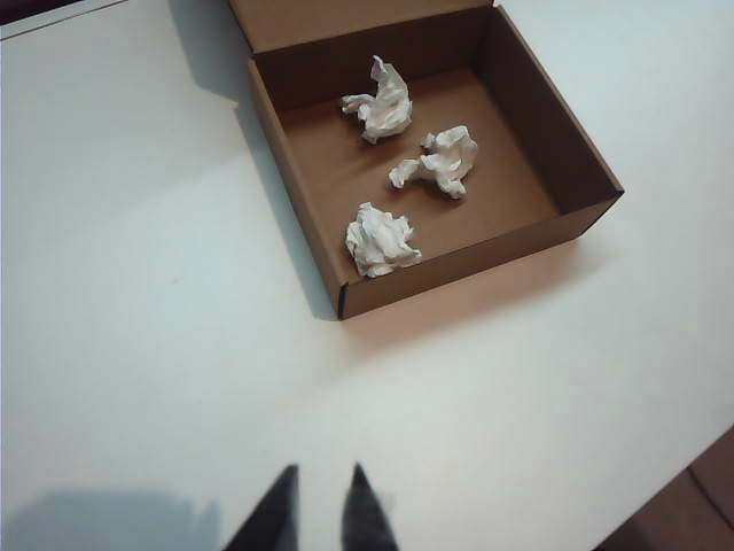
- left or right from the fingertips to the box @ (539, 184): Right
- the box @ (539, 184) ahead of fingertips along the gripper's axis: 0.34 m
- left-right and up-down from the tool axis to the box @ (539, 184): Right: 0.14 m / down: 0.06 m
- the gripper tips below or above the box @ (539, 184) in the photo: Below
